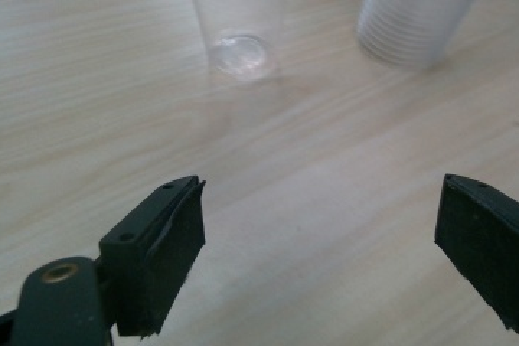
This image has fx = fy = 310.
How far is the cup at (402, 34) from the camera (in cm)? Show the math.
Real size ≈ 6.4 cm
Opposite edges: (358, 34), (451, 34)
Size in the image = 451 − 358 = 93 px
Distance from the camera = focal length × real size / size in the image = 310 × 6.4 / 93 = 21.3 cm
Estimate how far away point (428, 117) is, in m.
0.21
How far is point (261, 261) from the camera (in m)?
0.15
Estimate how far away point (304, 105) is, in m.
0.20
